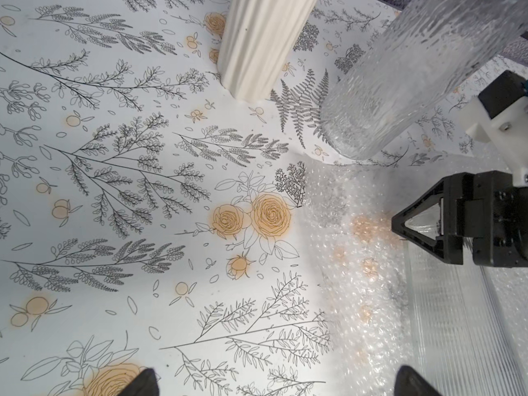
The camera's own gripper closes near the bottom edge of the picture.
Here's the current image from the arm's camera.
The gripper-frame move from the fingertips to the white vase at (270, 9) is 2 millimeters left, 125 millimeters up and 168 millimeters forward.
